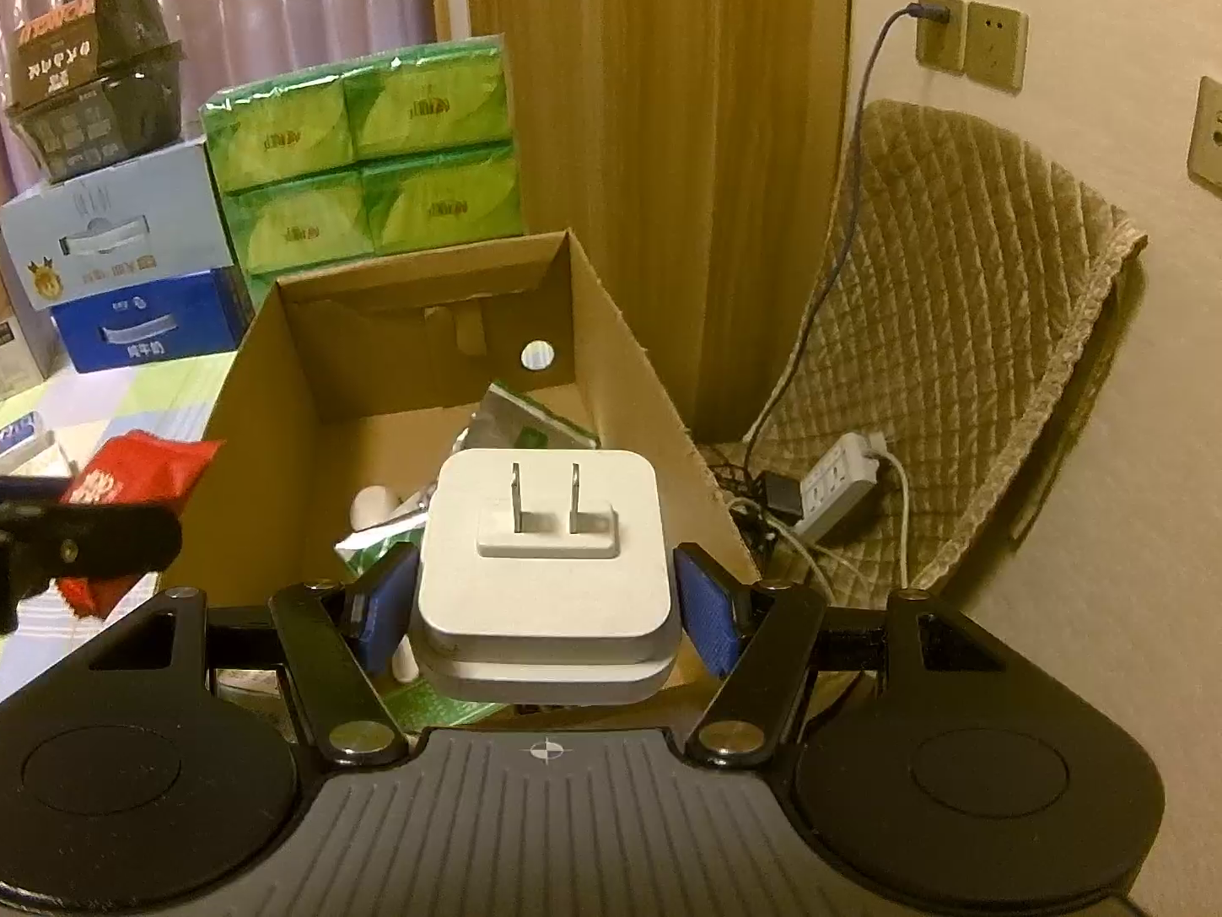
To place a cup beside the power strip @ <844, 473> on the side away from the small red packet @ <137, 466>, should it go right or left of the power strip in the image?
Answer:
right
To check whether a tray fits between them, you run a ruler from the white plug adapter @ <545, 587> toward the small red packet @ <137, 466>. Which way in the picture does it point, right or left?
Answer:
left
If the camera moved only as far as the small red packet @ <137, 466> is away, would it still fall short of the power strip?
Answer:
yes
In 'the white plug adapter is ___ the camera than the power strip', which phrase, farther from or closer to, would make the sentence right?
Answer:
closer to
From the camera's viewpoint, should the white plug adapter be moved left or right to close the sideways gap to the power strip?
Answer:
right
